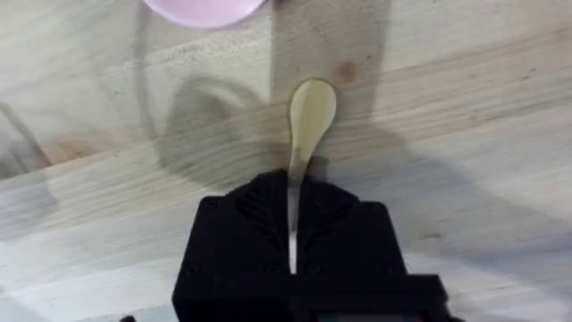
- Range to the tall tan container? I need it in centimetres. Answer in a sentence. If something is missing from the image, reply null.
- null
